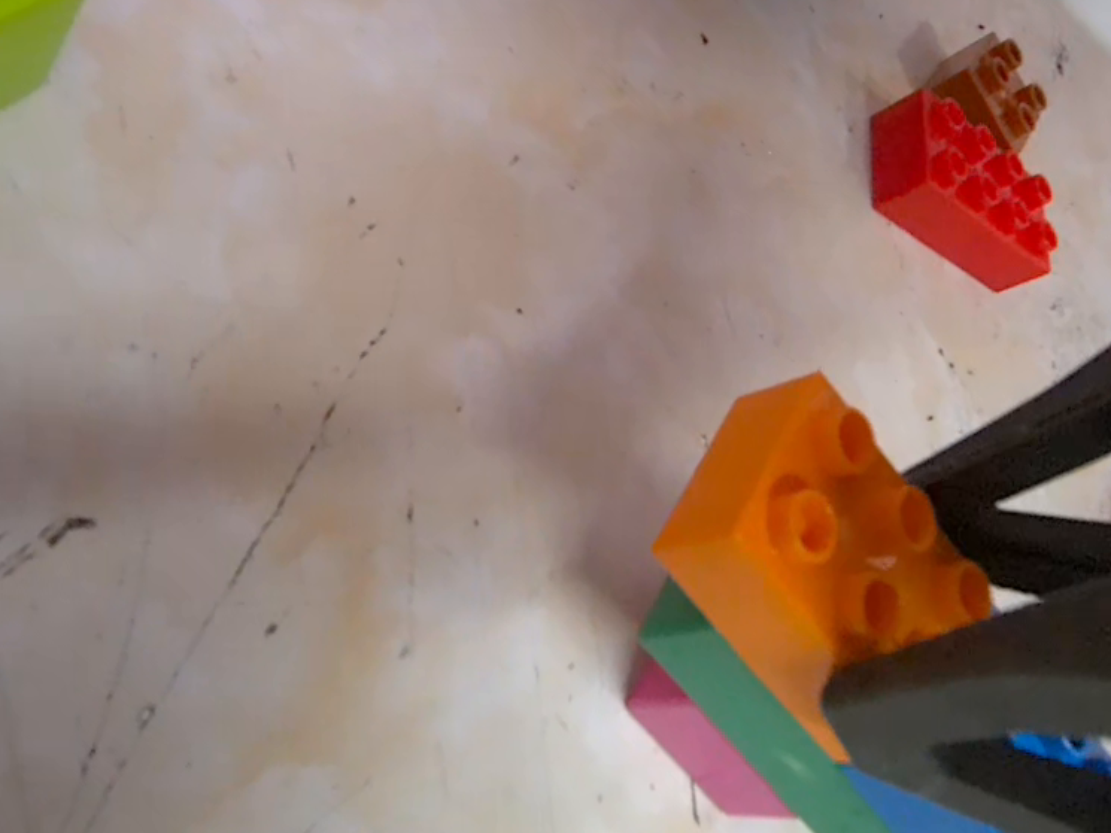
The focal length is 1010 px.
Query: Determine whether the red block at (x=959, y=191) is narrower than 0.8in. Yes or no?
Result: No.
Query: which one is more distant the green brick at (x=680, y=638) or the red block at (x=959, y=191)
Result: The red block.
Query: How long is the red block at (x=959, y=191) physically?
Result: 2.7in.
